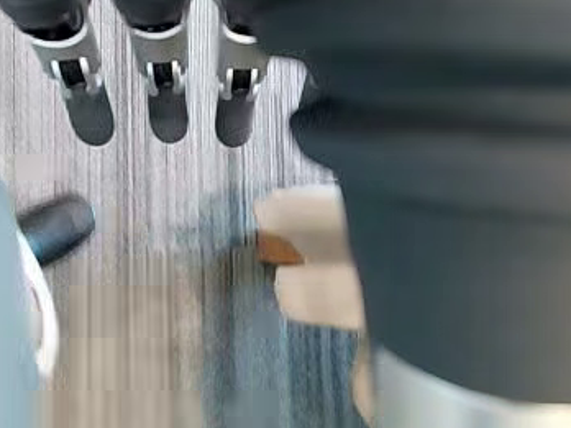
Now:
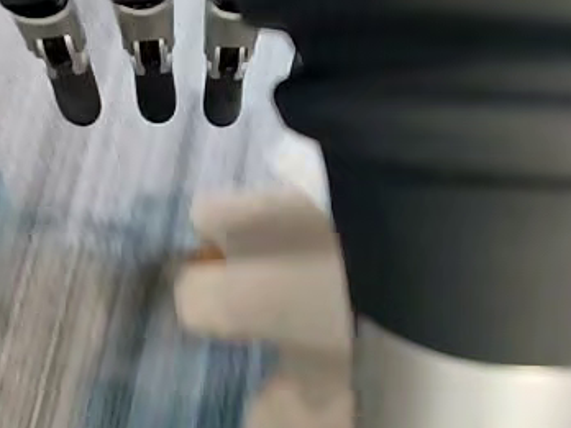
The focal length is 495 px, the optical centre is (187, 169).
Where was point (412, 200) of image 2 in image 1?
on the gripper
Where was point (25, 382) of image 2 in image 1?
[151, 368]
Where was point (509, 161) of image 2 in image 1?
on the gripper
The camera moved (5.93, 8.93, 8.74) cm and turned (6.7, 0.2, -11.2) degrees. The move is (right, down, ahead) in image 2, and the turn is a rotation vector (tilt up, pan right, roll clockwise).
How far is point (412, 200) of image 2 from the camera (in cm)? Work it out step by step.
Same point in image 1: it moves with the camera, so can't triangulate
Estimated depth ≈ 6.8 cm
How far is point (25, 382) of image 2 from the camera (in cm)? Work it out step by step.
Same point in image 1: (151, 368)
Lens distortion: small
Corrected for the turn = (151, 368) rotated by (-6.7, -0.2, 11.2) degrees = (101, 427)
Parallax in x = 101 − 25 = 76 px
Pixels from centre = 101 − 187 = -86 px
Depth = (focal length × move right − pixels from centre × move ahead) ÷ parallax = (495 × 5.93 − (-86) × 8.74) ÷ 76 = (2935.35 − (-751.64)) ÷ 76 = 3686.99 ÷ 76 = 48.5 cm
